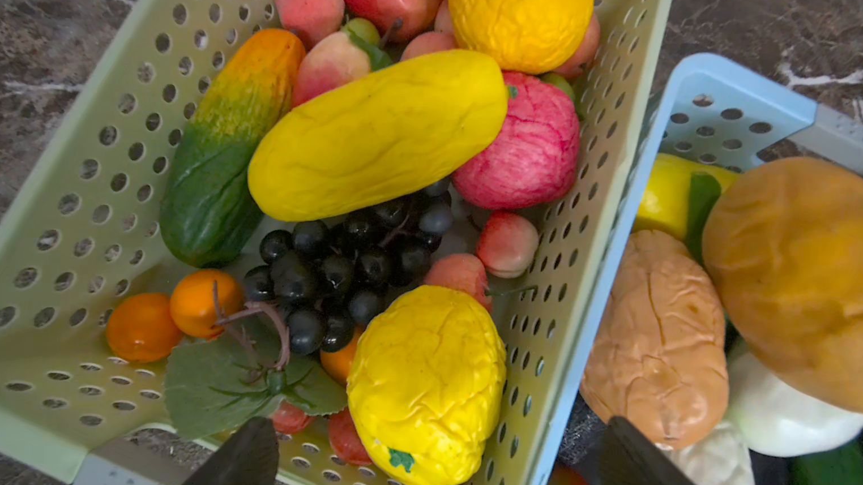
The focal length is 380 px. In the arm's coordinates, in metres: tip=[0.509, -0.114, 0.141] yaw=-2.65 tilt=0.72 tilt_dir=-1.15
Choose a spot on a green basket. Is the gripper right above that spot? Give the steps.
Green basket: at (45, 237)
Spot straight below the gripper: (425, 411)
Offset right in the image ≈ -0.154 m
Offset up in the image ≈ 0.061 m
Image right, in the arm's axes = (cos(yaw), sin(yaw)) = (cos(-2.65), sin(-2.65)) = (-0.882, -0.472)
Image up, in the arm's axes = (-sin(yaw), cos(yaw)) = (0.472, -0.882)
Move = offset right × image right + offset up × image up = -0.154 × (-0.882, -0.472) + 0.061 × (0.472, -0.882) = (0.165, 0.019) m
Goal = tip + move = (0.509, -0.114) + (0.165, 0.019) = (0.674, -0.095) m
Distance to move = √(0.165² + 0.019²) = 0.166 m
Lined up (within 0.02 m)? 0.166 ≥ 0.02, so no
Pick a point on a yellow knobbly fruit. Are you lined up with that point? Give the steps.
Yellow knobbly fruit: at (427, 384)
Spot straight below the gripper: (425, 411)
Offset right in the image ≈ 0.000 m
Offset up in the image ≈ 0.008 m
Image right, in the arm's axes = (cos(yaw), sin(yaw)) = (cos(-2.65), sin(-2.65)) = (-0.882, -0.472)
Image up, in the arm's axes = (-sin(yaw), cos(yaw)) = (0.472, -0.882)
Move = offset right × image right + offset up × image up = 0.000 × (-0.882, -0.472) + 0.008 × (0.472, -0.882) = (0.004, -0.007) m
Goal = tip + move = (0.509, -0.114) + (0.004, -0.007) = (0.513, -0.121) m
Distance to move = √(0.004² + (-0.007)²) = 0.008 m
Lined up (within 0.02 m)? 0.008 < 0.02, so yes
